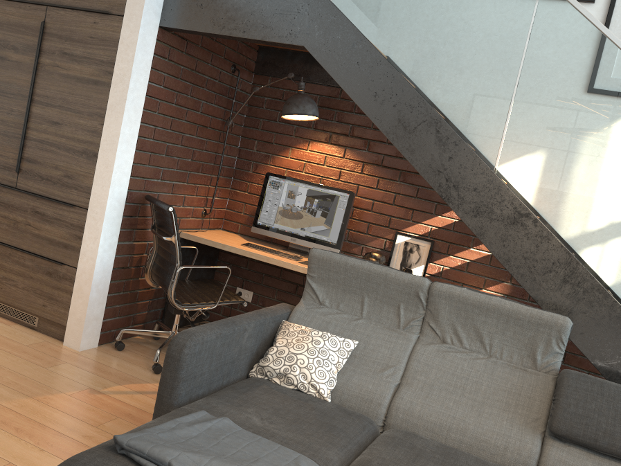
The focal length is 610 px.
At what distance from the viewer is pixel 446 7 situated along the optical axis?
10.0ft

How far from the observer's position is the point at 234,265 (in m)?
4.87

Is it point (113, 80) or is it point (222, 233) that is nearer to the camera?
point (113, 80)

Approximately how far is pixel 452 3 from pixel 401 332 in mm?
1647

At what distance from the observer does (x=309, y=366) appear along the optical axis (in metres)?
2.73

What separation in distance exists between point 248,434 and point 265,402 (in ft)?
1.16

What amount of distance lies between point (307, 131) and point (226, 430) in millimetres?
2896

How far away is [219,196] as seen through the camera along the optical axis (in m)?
4.75

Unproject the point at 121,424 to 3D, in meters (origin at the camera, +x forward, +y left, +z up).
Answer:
(2.92, 0.89, -0.91)

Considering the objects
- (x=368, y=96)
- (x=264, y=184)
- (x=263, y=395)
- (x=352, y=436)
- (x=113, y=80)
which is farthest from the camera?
(x=264, y=184)

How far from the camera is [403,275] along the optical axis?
9.66 feet

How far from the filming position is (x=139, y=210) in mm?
3923

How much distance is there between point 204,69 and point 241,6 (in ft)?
2.68

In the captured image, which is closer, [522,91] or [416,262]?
[522,91]

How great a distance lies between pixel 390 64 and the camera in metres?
3.12

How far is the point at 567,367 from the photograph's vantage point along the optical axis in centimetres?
392

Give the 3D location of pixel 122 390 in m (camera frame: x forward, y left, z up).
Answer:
(3.31, 1.01, -0.84)

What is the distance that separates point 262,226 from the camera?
14.9ft

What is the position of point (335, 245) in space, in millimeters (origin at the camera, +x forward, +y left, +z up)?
(4328, -176, -88)

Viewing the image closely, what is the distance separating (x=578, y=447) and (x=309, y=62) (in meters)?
3.20

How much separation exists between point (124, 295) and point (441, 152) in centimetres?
223

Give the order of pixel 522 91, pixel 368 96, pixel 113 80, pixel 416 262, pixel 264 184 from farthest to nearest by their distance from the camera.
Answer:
pixel 264 184 → pixel 416 262 → pixel 113 80 → pixel 368 96 → pixel 522 91
